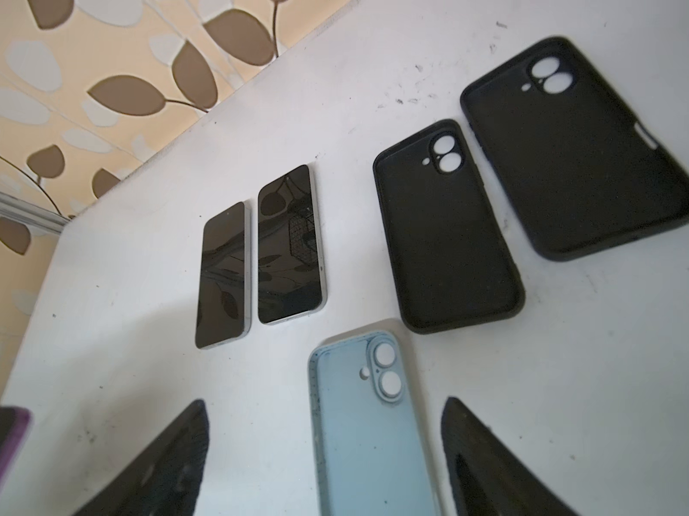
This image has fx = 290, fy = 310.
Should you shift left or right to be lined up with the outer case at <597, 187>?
right
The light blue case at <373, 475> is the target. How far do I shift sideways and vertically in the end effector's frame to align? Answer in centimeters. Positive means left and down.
[-3.1, 11.1]
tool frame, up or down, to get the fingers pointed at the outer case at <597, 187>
up
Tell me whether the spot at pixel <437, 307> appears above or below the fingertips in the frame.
above
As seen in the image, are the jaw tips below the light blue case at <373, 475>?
no
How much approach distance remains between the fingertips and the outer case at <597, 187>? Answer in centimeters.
10.3
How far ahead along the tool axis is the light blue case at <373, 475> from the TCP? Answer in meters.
0.040
